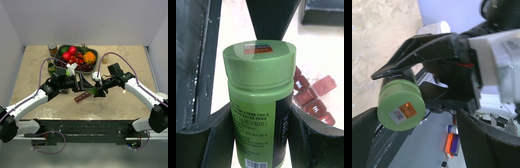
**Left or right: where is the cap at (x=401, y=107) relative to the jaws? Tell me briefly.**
The answer is left.

